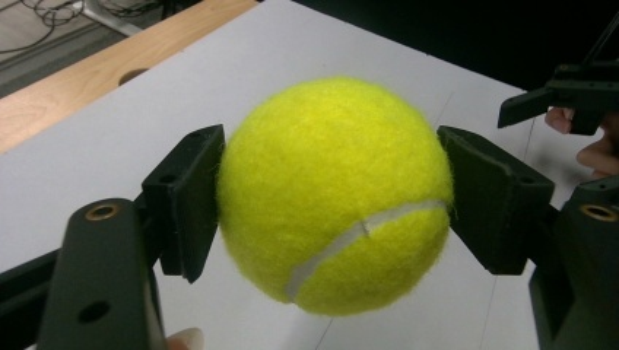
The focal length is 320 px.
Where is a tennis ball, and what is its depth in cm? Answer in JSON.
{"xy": [332, 193], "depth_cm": 5.8}
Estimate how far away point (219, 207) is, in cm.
7.8
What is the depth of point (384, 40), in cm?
44.7
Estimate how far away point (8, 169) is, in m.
0.26
